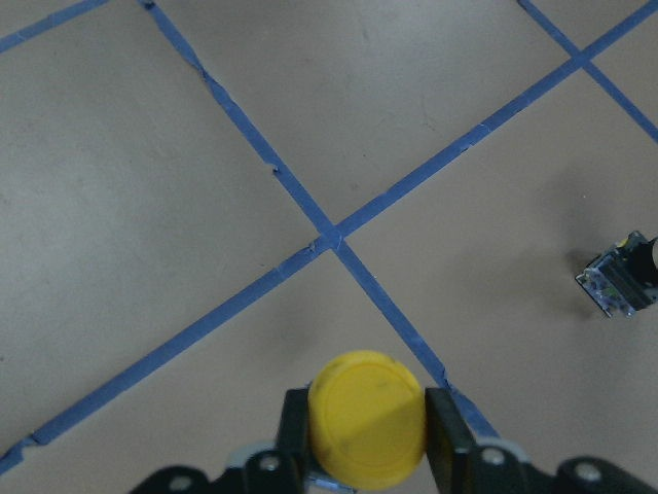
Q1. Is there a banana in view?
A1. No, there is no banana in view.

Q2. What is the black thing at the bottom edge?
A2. It looks like the robot's gripper.

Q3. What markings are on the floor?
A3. Crossing blue tape lines

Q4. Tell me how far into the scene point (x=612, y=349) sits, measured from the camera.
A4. ~29.3 centimeters

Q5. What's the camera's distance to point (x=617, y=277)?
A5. ~27.6 centimeters

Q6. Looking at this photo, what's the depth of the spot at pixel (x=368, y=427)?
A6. ~14.2 centimeters

